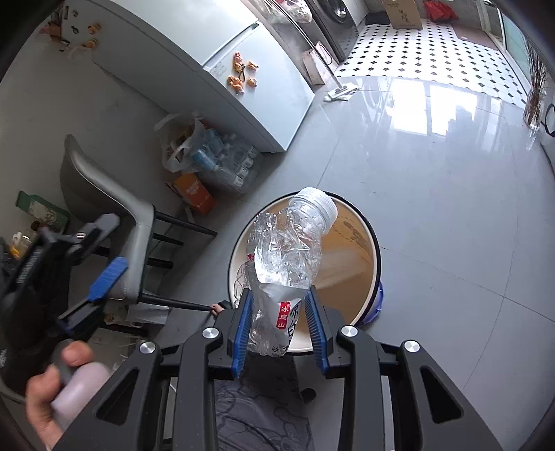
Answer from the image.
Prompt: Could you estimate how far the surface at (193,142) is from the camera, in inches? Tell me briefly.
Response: The estimated depth of the surface at (193,142) from the camera is 31.7 inches.

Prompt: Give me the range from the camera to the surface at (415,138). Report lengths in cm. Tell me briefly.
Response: The surface at (415,138) lies at roughly 64.3 centimeters from the camera.

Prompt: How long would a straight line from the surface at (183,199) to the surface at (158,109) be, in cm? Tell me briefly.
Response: Taking depth into account, the surface at (183,199) and the surface at (158,109) are 55.2 centimeters apart.

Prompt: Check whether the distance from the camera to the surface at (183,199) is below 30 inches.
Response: no

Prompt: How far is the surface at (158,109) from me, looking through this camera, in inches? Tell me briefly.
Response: Along the camera's viewing axis, the surface at (158,109) is 34.3 inches out.

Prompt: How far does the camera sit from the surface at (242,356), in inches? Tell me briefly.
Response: From the viewpoint of this photo, the surface at (242,356) is 2.8 inches away.

